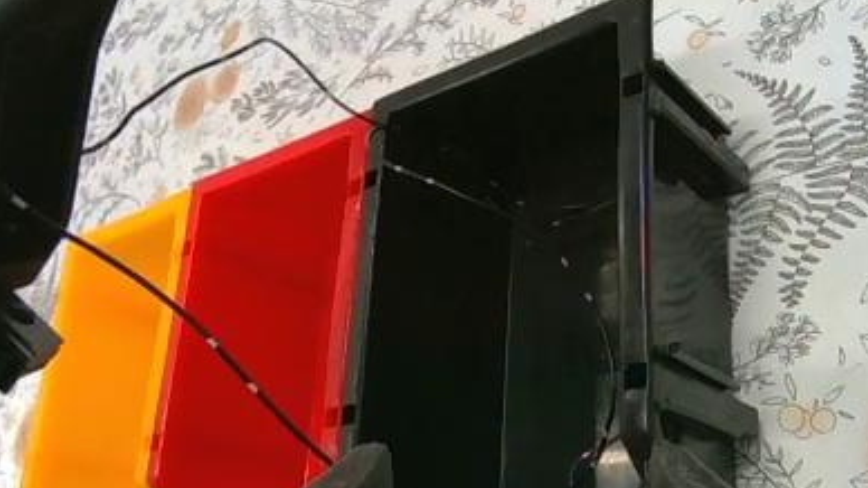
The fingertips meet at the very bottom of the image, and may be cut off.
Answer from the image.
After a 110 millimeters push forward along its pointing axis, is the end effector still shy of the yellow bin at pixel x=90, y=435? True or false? true
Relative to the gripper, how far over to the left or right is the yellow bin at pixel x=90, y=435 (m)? 0.231 meters left
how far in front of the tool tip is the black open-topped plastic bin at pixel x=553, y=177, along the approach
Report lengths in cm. 20.9 centimeters
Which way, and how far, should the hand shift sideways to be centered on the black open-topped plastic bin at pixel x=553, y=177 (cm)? 1.2 centimeters right
